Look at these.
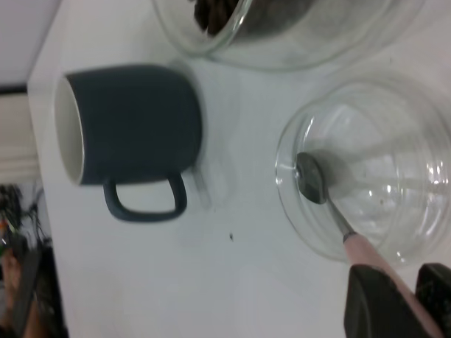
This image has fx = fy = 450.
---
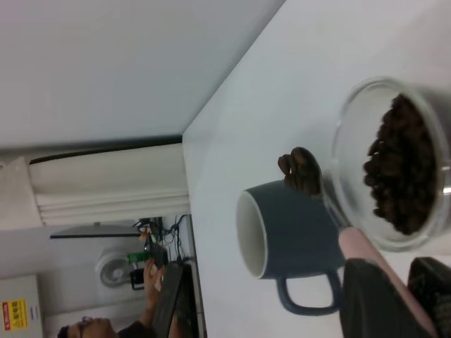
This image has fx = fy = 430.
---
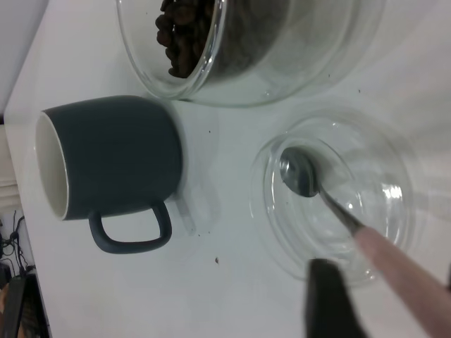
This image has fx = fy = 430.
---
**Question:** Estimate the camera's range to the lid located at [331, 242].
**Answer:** about 22.8 centimetres

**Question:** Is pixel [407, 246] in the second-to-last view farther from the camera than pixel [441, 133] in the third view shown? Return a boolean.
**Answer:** true

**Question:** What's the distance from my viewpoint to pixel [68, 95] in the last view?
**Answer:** about 52.9 centimetres

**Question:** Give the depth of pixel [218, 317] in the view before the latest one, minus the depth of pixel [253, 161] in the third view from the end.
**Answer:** 58.1 centimetres

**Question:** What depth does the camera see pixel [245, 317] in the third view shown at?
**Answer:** about 30.4 centimetres

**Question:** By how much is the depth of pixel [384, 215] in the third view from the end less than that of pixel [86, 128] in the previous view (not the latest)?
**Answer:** 66.7 centimetres

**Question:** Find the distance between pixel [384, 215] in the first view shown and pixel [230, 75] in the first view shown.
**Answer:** about 14.0 centimetres

